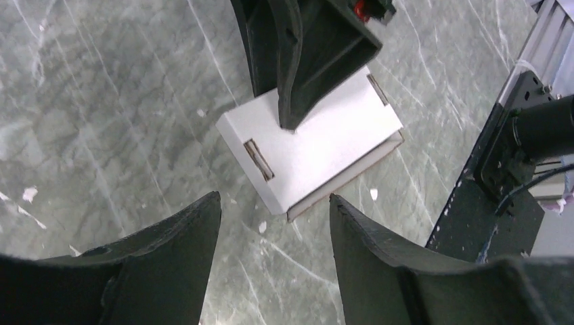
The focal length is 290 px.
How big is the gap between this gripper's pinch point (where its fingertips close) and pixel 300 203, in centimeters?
6.9

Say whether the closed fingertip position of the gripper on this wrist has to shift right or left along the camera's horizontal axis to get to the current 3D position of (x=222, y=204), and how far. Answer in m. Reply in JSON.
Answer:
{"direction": "left", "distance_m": 0.039}

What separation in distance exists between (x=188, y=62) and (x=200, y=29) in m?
0.03

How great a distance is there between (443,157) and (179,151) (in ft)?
0.84

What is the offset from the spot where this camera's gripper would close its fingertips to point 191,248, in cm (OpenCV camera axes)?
(-2.4, 1.0, -5.5)

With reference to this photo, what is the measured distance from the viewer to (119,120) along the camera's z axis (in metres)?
0.19

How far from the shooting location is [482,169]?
1.011ft

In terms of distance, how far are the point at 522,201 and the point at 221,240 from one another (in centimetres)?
33.9

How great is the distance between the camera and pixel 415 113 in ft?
0.98

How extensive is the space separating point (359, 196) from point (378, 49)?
0.13 m

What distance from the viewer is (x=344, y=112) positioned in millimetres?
226

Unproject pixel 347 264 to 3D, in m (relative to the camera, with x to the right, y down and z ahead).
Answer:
(0.019, 0.031, 0.090)

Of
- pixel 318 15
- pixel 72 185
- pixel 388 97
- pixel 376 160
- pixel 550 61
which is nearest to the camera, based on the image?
pixel 318 15

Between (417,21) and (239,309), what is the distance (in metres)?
0.34

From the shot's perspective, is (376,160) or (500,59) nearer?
(376,160)

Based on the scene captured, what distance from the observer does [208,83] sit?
0.22m

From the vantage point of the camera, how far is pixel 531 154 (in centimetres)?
32.9

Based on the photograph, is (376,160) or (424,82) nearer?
(376,160)

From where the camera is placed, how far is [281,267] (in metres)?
0.22

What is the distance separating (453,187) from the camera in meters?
0.30

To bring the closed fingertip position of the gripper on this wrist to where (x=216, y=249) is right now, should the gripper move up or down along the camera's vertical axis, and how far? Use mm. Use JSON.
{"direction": "down", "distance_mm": 41}

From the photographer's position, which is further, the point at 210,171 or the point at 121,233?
the point at 210,171

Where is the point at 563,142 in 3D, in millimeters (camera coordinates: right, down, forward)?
(287, -23, 300)

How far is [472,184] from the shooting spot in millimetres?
310

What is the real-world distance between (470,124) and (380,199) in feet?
0.53

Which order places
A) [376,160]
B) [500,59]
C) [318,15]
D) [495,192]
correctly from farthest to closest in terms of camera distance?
[500,59], [495,192], [376,160], [318,15]

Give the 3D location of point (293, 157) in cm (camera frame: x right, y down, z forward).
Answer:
(0.5, -0.5, 20.6)
